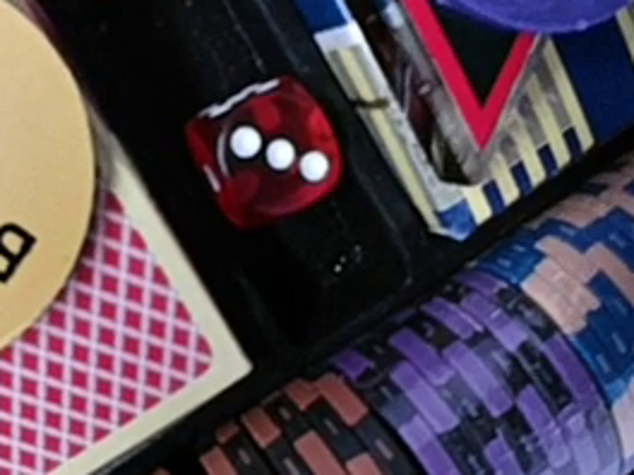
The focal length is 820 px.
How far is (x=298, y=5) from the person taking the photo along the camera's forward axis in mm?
107

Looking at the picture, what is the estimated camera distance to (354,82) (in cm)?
10.7

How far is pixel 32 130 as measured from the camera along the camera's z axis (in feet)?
0.275

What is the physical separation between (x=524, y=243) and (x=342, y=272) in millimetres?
26

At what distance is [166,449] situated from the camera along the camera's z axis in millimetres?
101

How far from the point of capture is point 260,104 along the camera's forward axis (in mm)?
103

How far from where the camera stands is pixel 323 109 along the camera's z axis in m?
0.110

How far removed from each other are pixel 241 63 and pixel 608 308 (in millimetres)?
61

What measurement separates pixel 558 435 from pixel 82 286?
61mm

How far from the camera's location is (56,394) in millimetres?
93

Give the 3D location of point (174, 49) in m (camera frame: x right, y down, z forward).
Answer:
(-0.020, -0.027, 0.111)

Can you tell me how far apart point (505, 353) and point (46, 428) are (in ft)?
0.187

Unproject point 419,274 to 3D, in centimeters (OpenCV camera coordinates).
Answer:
(1.4, 0.5, 11.4)

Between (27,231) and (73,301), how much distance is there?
11 mm

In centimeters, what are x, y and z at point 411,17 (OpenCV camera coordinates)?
(1.1, -2.5, 9.0)

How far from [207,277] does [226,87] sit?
30mm

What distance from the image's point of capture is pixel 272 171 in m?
0.104

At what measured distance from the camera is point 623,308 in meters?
0.101
